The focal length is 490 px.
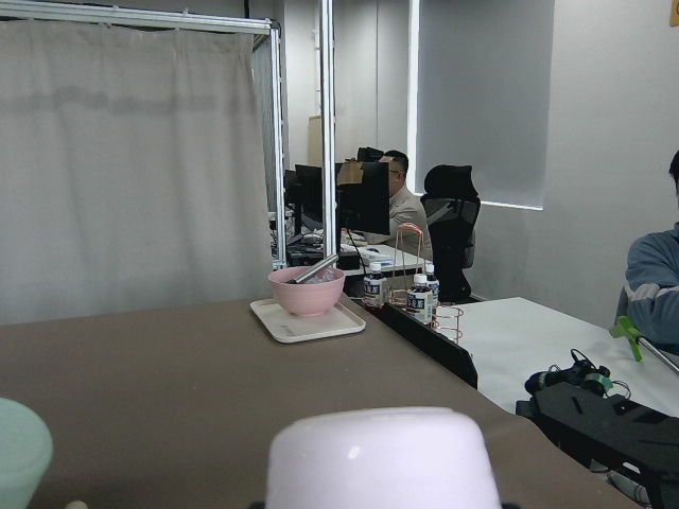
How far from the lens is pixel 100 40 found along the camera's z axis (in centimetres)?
171.8

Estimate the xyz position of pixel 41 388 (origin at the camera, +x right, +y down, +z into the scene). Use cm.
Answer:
(-52.7, 23.9, 86.2)

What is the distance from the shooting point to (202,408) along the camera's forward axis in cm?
78.9

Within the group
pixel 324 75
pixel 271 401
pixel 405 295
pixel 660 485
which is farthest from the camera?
pixel 324 75

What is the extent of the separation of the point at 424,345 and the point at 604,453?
408mm

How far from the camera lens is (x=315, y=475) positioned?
0.343 feet

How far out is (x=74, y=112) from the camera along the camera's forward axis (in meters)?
1.706

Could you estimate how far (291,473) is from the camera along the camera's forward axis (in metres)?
0.108

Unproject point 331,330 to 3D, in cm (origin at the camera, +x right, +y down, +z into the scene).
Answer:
(-2.1, 17.7, 111.7)

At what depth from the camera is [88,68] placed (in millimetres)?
1711

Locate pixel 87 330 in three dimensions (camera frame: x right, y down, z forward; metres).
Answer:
(-0.596, 0.182, 1.154)

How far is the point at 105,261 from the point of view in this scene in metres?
1.811

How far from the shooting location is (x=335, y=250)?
1459 mm

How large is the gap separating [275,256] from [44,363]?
1.214m

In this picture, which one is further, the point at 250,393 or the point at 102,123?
the point at 102,123

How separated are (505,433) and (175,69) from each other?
66.58 inches

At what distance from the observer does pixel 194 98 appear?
6.086ft

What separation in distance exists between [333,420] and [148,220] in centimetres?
188.5

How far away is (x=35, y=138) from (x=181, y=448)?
146.0 cm

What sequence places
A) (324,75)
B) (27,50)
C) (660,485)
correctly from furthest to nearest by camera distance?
(27,50) → (324,75) → (660,485)

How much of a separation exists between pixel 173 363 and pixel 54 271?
106.3 cm

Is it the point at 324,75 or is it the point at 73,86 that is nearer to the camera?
the point at 324,75
